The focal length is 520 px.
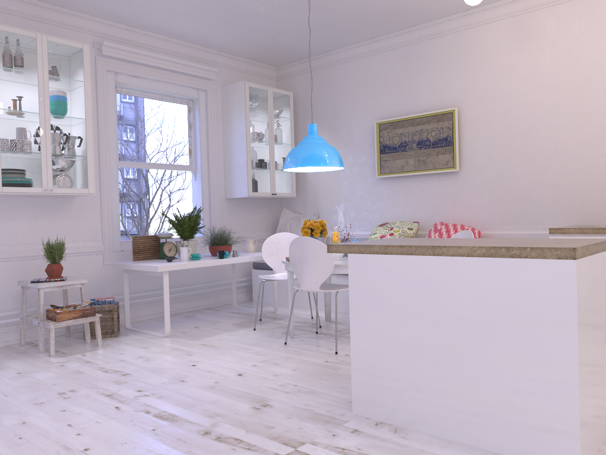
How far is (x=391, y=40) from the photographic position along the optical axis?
5.70 m

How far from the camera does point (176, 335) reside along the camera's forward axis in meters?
4.52

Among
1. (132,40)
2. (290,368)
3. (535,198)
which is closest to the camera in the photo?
(290,368)

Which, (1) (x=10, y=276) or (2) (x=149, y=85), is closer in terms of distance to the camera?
(1) (x=10, y=276)

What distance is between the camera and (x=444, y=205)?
17.7 feet

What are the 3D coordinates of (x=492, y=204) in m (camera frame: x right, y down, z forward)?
(1.82, -0.22, 5.05)

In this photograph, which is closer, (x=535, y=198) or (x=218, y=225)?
(x=535, y=198)

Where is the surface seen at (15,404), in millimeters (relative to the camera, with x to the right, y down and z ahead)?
(-1589, 977, 2903)

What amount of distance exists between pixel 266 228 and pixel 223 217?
0.72 meters

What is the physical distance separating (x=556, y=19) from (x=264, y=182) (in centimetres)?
335

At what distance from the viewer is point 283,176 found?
6.38m

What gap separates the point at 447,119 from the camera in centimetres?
525

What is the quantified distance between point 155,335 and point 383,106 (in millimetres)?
3387

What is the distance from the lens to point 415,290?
2.36 m

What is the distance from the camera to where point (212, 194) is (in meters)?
6.06

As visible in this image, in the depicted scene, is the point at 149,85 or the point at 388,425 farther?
the point at 149,85

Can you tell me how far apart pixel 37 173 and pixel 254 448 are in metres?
3.08

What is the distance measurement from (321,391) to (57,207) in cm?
313

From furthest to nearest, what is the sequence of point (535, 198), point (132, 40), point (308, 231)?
point (132, 40), point (535, 198), point (308, 231)

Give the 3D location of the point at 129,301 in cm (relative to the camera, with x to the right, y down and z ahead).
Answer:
(-162, 69, 490)

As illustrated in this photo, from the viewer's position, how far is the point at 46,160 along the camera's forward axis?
428 centimetres

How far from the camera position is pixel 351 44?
5.96 m

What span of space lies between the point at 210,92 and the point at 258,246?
6.39 ft
